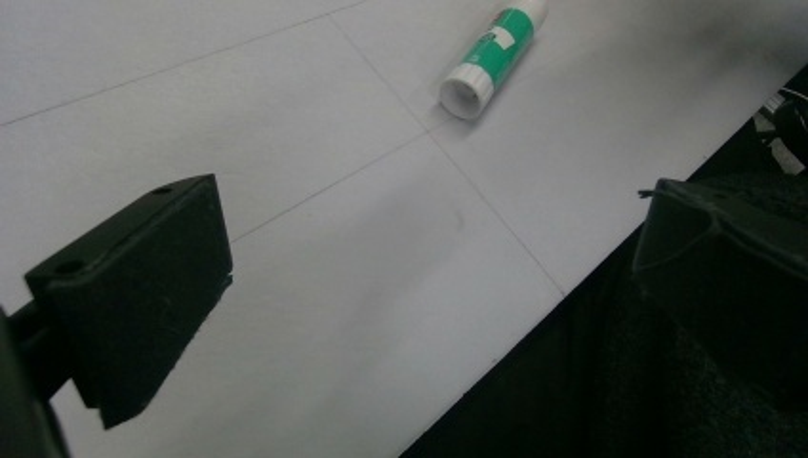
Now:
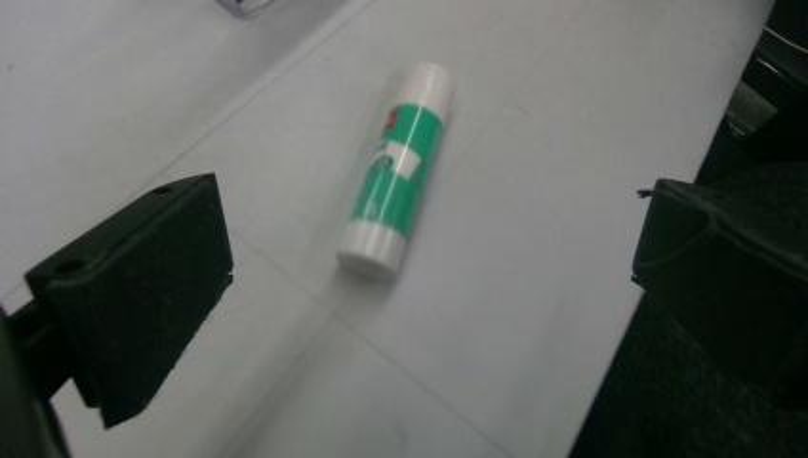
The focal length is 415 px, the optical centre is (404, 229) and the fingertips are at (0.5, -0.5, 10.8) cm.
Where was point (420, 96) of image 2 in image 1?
[522, 5]
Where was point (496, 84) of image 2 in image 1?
[576, 33]
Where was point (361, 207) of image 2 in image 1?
[468, 57]
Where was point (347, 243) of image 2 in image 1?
[454, 73]
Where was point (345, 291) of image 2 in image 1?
[437, 121]
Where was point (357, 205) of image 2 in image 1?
[464, 57]
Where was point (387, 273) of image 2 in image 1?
[475, 110]
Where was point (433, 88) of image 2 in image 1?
[532, 4]
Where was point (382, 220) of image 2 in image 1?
[482, 66]
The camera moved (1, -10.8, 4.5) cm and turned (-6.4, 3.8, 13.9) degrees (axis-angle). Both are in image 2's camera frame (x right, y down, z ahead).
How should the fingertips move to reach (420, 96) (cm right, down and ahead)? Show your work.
Same point in image 1: (522, 5)
Lens distortion: small
Corrected for the turn = (522, 5) rotated by (6.4, -3.8, -13.9) degrees = (434, -76)
Parallax in y = -76 - 96 = -172 px
Pixels from centre = -76 - 229 = -305 px
Depth = (focal length * move down - pixels from centre * move ahead) / parallax = (415 * (-10.8) - (-305) * 4.5) / (-172) = (-4482 - (-1372.5)) / (-172) = -3109.5 / (-172) = 18.1 cm
Right of the camera = (x - centre x) * depth / focal length = (420 - 404) * 18.1 / 415 = 0.7 cm
Down from the camera = (y - centre y) * depth / focal length = (96 - 229) * 18.1 / 415 = -5.8 cm
Offset = (right, down, depth) - fingertips = (0.7, -5.8, 18.1) - (0.5, -0.5, 10.8) = (0.2, -5.3, 7.3) cm
Would closing now pinch that exact spot? no
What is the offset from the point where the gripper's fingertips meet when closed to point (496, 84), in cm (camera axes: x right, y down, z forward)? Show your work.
Same point in image 1: (576, 33)
Lens distortion: small
Corrected for the turn = (576, 33) rotated by (6.4, -3.8, -13.9) degrees = (496, -57)
Parallax in y = -57 - 84 = -141 px
Pixels from centre = -57 - 229 = -286 px
Depth = (focal length * move down - pixels from centre * move ahead) / parallax = (415 * (-10.8) - (-286) * 4.5) / (-141) = (-4482 - (-1287)) / (-141) = -3195 / (-141) = 22.7 cm
Right of the camera = (x - centre x) * depth / focal length = (496 - 404) * 22.7 / 415 = 5.0 cm
Down from the camera = (y - centre y) * depth / focal length = (84 - 229) * 22.7 / 415 = -7.9 cm
Offset = (right, down, depth) - fingertips = (5.0, -7.9, 22.7) - (0.5, -0.5, 10.8) = (4.5, -7.4, 11.9) cm
Would closing now pinch that exact spot? no
